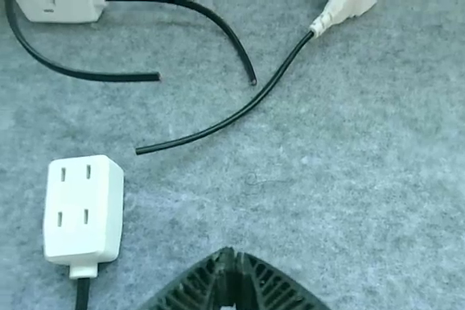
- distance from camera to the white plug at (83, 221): 6.4 inches.
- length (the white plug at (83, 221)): 2.2 inches.
